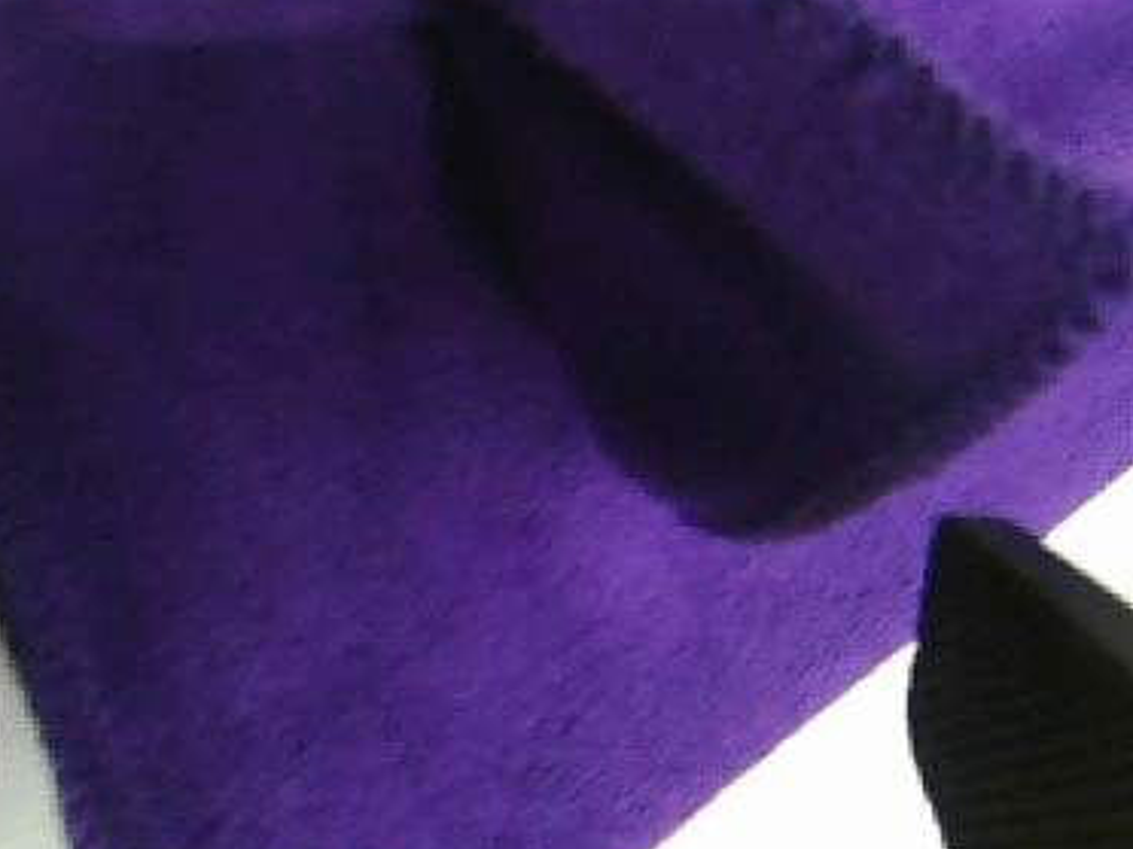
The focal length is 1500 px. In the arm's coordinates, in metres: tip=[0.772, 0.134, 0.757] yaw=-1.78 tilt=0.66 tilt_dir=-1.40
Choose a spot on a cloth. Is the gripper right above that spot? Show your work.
Cloth: at (437, 232)
Spot straight below the gripper: (293, 546)
Gap right in the image ≈ 0.016 m
Gap up in the image ≈ 0.029 m
Image right, in the arm's axes = (cos(yaw), sin(yaw)) = (cos(-1.78), sin(-1.78)) = (-0.208, -0.978)
Image up, in the arm's axes = (-sin(yaw), cos(yaw)) = (0.978, -0.208)
Move = gap right × image right + gap up × image up = 0.016 × (-0.208, -0.978) + 0.029 × (0.978, -0.208) = (0.025, -0.022) m
New position = tip + move = (0.772, 0.134) + (0.025, -0.022) = (0.797, 0.112) m
Length of the move = √(0.025² + (-0.022)²) = 0.033 m
Lined up (within 0.02 m)? 0.033 ≥ 0.02, so no
